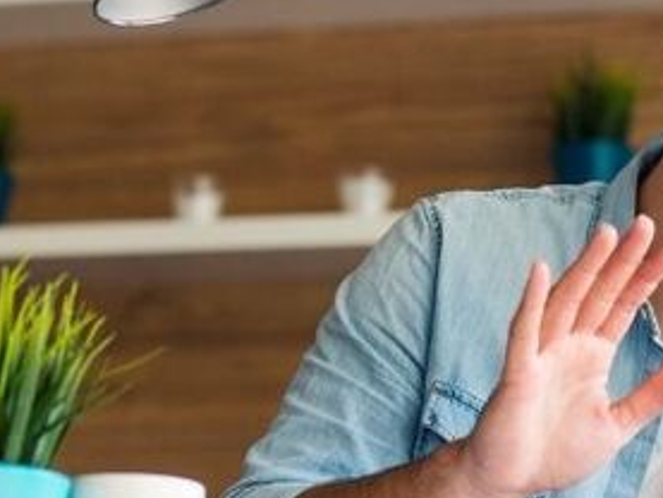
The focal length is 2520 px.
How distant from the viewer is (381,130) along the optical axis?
13.0ft

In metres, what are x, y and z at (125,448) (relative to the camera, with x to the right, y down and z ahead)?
(-0.33, 0.32, 4.01)

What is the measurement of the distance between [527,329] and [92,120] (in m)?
2.45

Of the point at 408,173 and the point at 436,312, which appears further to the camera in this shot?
the point at 408,173

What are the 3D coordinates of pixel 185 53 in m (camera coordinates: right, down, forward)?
(-0.24, -0.32, 4.09)

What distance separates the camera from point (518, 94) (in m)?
3.90

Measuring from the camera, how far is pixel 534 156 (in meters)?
3.87

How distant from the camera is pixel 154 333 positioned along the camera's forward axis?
4.02m

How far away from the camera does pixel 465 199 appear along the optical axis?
2413 mm

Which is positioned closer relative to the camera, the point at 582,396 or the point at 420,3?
the point at 582,396

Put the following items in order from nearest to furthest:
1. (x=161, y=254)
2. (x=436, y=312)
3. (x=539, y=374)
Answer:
1. (x=539, y=374)
2. (x=436, y=312)
3. (x=161, y=254)

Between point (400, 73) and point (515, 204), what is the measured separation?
1.56m

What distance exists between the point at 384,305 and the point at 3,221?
1.83 m

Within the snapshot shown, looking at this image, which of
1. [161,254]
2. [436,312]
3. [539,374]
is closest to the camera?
[539,374]

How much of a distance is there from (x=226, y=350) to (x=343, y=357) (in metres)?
1.71

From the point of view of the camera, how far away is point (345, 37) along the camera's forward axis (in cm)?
401

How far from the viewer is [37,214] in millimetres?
4113

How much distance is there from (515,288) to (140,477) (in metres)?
0.81

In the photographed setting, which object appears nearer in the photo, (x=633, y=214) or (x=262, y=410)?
(x=633, y=214)

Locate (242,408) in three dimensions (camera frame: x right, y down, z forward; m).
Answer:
(-0.14, 0.25, 3.96)

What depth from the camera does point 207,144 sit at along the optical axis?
4.06m

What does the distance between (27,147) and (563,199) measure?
5.99ft

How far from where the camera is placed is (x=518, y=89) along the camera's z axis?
3.90 m
